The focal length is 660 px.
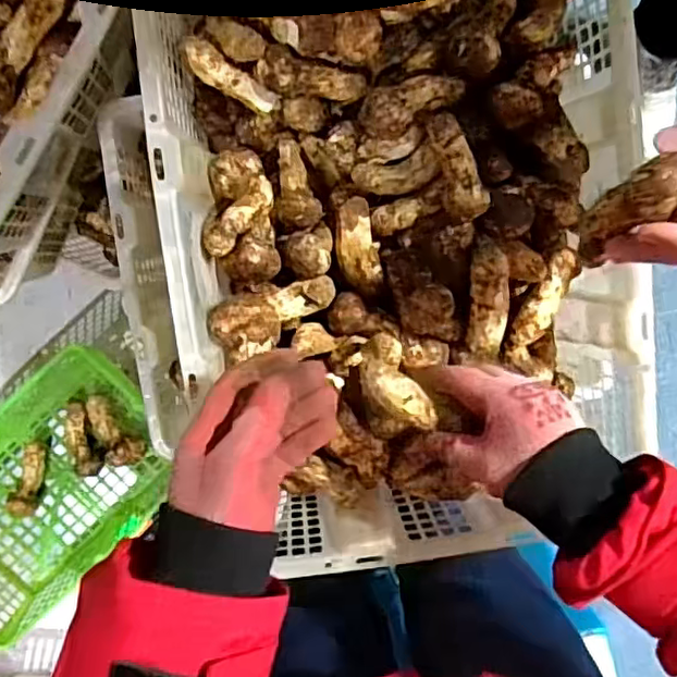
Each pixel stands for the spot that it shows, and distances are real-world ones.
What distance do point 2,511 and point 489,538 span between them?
2.271ft

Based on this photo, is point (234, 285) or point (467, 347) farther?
point (234, 285)

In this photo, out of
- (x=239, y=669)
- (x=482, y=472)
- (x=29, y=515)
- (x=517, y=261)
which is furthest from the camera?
(x=29, y=515)

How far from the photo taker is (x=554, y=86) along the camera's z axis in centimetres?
53.1

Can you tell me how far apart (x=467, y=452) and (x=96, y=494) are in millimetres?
627

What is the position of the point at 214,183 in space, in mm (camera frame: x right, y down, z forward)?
(-103, -129, 552)

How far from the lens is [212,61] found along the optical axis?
501 mm

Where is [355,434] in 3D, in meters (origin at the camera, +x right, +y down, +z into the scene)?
(0.014, 0.080, 0.546)

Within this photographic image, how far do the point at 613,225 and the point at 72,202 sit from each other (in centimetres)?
57.3

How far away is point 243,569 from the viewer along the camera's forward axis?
14.81 inches

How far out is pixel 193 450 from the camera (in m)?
0.37

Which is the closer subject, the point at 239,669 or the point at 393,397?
the point at 239,669

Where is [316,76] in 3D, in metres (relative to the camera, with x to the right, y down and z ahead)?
(-0.017, -0.203, 0.512)

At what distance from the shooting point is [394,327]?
55.1 cm

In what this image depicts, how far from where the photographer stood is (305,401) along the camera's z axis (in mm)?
413

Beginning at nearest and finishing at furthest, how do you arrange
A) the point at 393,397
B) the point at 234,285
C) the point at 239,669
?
the point at 239,669, the point at 393,397, the point at 234,285

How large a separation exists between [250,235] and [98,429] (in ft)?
1.42

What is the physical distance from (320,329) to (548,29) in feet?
0.95

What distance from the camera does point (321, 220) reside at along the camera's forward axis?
55.6 centimetres

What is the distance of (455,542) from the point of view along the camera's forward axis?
1.721 feet

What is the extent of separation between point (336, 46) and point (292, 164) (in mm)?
98

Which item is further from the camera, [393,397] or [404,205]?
[404,205]

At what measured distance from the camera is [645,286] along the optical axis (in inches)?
19.74
